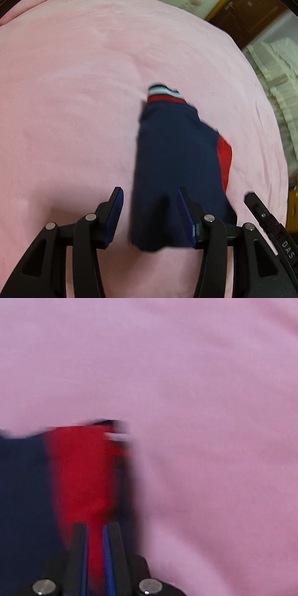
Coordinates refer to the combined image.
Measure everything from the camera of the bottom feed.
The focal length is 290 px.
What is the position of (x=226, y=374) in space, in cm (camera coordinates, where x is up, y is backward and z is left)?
(5.9, -22.5, -6.5)

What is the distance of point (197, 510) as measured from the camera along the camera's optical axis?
0.588 feet

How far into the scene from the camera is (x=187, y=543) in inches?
6.69

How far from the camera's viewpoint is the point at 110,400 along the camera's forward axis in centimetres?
25.5

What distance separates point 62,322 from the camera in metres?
0.366

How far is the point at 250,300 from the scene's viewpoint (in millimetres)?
261

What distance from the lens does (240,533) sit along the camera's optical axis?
161 millimetres

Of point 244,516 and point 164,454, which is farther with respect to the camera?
point 164,454

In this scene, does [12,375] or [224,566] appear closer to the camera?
[224,566]

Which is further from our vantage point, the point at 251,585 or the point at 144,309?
the point at 144,309

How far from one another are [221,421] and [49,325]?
1.000ft

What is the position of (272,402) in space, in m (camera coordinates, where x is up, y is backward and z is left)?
(0.033, -0.198, -0.093)

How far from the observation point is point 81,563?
0.087 meters

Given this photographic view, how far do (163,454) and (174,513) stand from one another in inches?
1.80

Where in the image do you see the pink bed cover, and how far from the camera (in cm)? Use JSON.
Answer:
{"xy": [256, 368], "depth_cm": 21.7}

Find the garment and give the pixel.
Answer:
(5, 517)

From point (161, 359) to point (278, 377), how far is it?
0.357 feet

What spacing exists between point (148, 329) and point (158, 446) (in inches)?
5.76

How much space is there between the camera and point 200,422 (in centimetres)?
21.1
